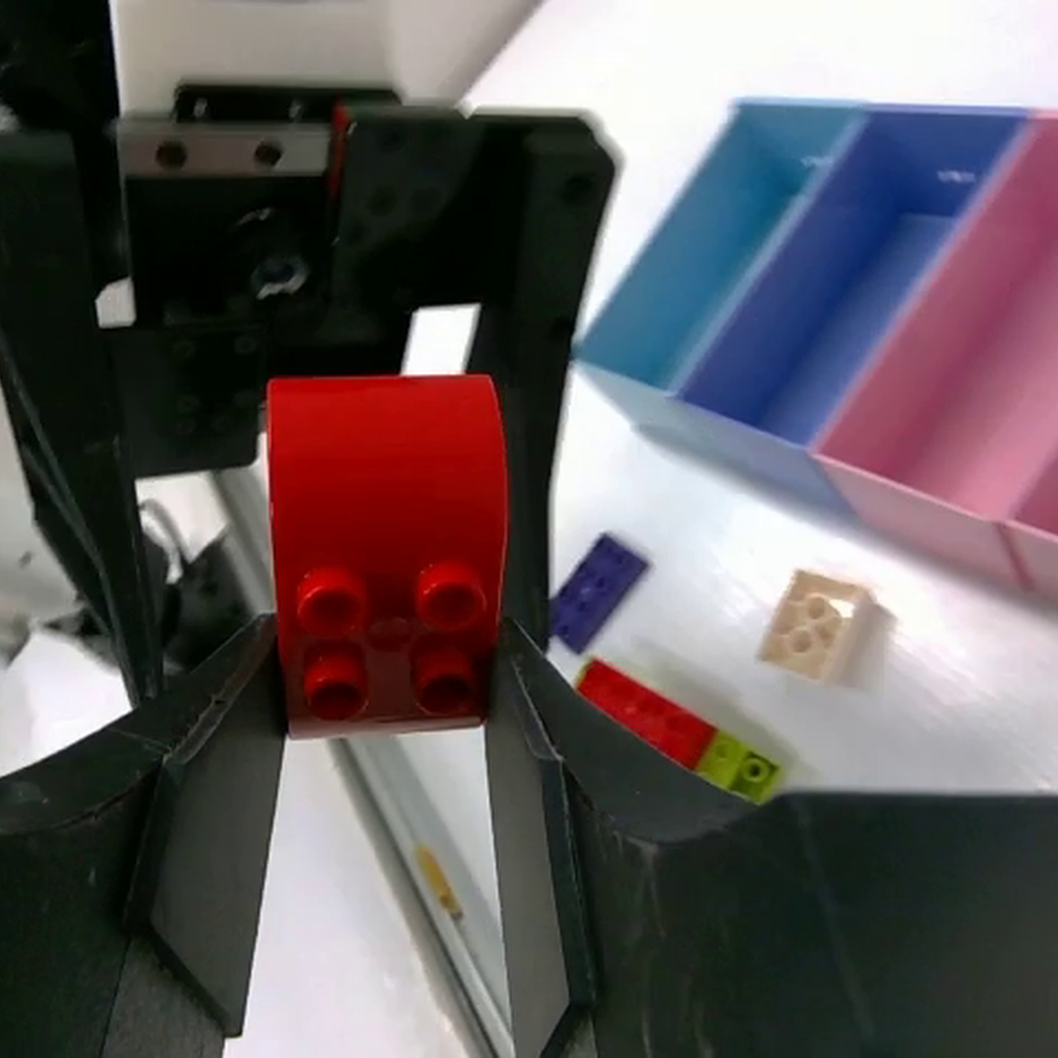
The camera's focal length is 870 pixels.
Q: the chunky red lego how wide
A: Roughly 3.2 centimetres
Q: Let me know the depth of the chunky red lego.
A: Roughly 11.5 centimetres
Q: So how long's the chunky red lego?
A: Roughly 5.4 centimetres
